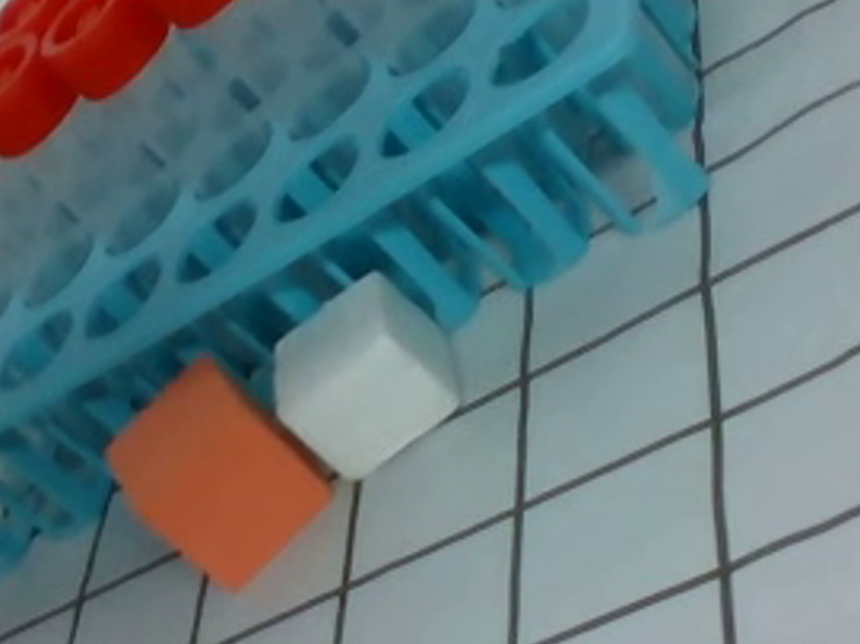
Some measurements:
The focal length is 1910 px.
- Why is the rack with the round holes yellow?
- The rack isn't yellow; it's blue.
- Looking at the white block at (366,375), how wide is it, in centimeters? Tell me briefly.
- Roughly 4.3 centimetres.
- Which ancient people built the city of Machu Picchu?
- Machu Picchu was built by the Inca.
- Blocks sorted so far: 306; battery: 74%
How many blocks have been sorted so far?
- So far, 306 blocks have been sorted.
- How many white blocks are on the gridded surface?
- One white block
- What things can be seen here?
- A blue rack, an orange block, a white block, red round objects and a gridded surface
